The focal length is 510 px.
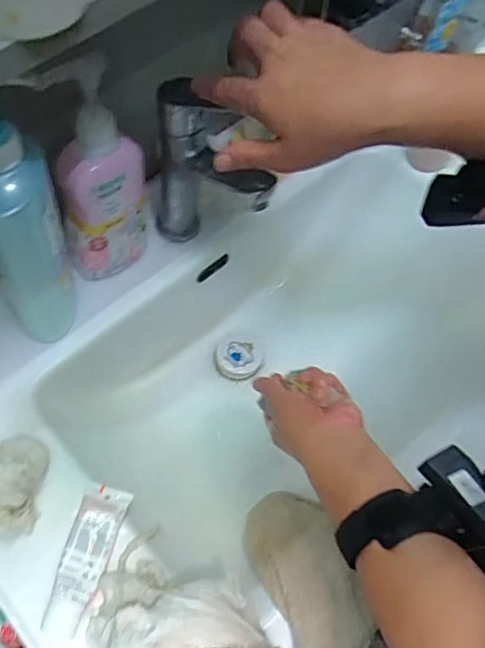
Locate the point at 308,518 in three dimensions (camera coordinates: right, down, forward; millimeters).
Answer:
(63, 192, 489)

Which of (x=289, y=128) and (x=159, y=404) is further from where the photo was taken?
(x=159, y=404)

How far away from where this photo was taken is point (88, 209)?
49.7 cm

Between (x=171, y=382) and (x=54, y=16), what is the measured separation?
46.5 cm

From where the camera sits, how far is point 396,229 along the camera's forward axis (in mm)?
696

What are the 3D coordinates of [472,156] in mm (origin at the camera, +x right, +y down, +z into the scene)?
(151, -108, 406)

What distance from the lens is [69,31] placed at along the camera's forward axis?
0.294 metres

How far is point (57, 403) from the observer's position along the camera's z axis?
1.725ft

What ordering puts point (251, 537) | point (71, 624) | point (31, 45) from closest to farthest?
point (31, 45), point (71, 624), point (251, 537)

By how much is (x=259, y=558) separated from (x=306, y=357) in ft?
1.100

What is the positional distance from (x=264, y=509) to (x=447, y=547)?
0.208 m

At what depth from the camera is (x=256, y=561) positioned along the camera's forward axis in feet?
1.489

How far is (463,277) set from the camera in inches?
27.05

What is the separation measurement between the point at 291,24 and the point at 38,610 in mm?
505

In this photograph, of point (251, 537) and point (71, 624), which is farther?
point (251, 537)

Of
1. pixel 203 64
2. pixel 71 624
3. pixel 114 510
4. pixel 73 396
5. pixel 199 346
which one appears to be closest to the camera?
pixel 71 624

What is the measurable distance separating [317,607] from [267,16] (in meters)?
0.455

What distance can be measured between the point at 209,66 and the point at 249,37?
0.847ft

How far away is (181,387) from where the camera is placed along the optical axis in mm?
682

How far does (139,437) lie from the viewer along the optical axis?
2.016 ft

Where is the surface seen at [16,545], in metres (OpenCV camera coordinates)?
(-0.207, 0.203, 0.411)

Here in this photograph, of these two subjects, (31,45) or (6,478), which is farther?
(6,478)

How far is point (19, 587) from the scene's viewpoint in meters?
0.394
